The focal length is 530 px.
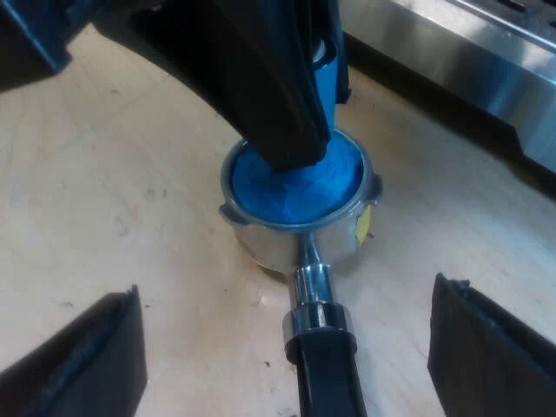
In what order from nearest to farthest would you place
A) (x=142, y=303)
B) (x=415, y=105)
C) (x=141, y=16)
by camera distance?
1. (x=141, y=16)
2. (x=142, y=303)
3. (x=415, y=105)

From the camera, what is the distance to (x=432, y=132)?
274mm

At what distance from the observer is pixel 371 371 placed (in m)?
0.203

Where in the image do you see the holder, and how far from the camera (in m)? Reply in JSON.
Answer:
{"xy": [287, 248], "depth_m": 0.201}

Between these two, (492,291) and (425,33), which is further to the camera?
(425,33)

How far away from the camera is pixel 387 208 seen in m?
0.247

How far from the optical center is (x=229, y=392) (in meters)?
0.199

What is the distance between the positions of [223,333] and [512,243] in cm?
13.2

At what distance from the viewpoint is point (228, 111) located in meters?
0.163

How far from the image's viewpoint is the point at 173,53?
145 millimetres

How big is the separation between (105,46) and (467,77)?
8.13 inches

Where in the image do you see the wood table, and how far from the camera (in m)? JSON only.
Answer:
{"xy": [130, 200], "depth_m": 0.252}

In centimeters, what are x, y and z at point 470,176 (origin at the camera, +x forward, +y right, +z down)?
(25.7, 8.9, -2.0)

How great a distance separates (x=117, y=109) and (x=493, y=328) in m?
0.246

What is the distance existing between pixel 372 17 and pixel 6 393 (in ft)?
0.793

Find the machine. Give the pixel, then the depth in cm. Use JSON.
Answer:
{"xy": [469, 61], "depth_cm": 23.9}

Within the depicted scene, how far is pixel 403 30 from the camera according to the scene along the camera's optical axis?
25.5cm

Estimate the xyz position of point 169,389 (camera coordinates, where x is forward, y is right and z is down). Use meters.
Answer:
(0.200, -0.043, 0.064)

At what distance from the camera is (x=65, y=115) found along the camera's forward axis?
0.284m

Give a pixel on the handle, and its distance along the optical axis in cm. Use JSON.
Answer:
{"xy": [326, 387], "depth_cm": 17.6}

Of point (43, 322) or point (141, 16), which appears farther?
point (43, 322)
